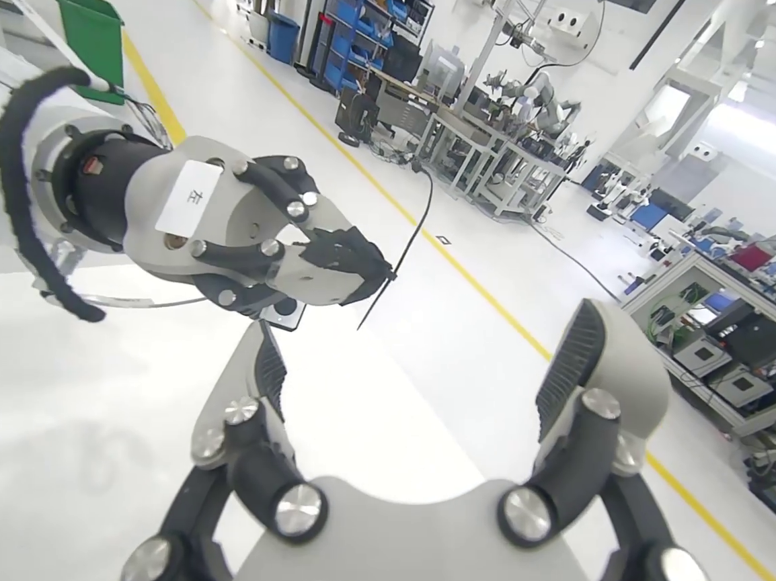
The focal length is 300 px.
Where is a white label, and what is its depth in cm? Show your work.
Position in the image: (190, 195)
Endpoints: (172, 234), (205, 162)
Span in the image = √((205 − 172)² + (234 − 162)²) = 79 px
Actual span ≈ 3.8 cm
Depth = focal length × actual span ÷ span in the image = 300 × 3.8 ÷ 79 = 14.4 cm
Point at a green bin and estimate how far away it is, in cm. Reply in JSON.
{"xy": [91, 23], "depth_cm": 162.3}
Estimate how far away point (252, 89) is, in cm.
327.7
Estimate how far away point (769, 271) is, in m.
2.40
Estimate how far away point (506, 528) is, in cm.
5.5
